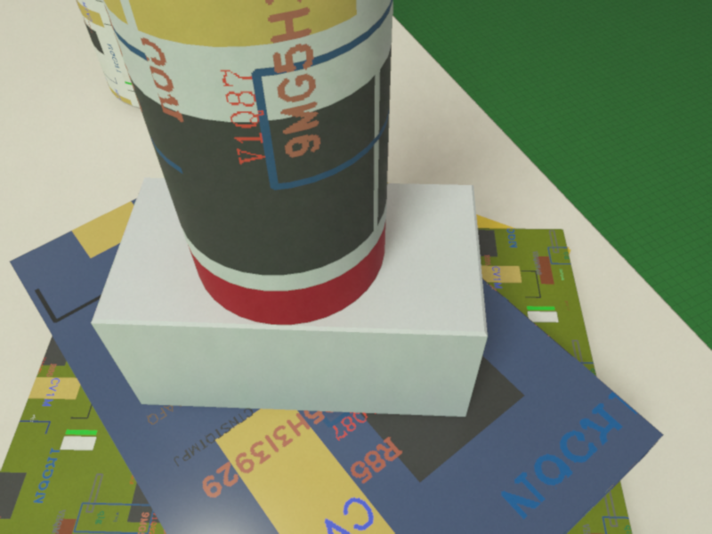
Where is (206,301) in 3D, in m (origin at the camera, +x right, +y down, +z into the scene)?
(-0.039, 0.009, 0.167)

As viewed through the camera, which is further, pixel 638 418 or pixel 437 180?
pixel 437 180

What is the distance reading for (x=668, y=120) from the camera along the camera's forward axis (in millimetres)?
1486

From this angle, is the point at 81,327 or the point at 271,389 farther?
the point at 81,327

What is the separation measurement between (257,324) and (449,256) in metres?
0.055

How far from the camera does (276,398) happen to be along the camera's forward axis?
0.193 metres

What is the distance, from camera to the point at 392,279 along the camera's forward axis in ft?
0.561

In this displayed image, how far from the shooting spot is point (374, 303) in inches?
6.54

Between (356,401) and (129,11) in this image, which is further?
(356,401)

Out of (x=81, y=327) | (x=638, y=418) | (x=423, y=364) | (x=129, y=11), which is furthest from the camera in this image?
(x=81, y=327)

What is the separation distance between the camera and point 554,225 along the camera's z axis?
0.303 metres

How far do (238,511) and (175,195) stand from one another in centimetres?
9.5

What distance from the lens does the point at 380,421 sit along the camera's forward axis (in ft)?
0.647

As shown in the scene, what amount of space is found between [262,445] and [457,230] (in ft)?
0.285

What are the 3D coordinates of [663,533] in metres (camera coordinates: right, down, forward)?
(0.104, 0.090, 0.216)

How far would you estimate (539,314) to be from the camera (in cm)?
24.2

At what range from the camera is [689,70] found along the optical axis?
63.14 inches

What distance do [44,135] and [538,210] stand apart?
10.48 inches

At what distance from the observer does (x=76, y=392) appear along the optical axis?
8.86 inches

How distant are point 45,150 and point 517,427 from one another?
0.284 m

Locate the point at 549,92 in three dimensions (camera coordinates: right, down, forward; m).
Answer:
(0.474, -0.428, 1.559)

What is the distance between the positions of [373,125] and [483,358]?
0.108 metres

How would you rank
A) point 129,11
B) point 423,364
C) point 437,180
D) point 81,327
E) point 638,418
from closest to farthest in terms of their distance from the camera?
point 129,11
point 423,364
point 638,418
point 81,327
point 437,180
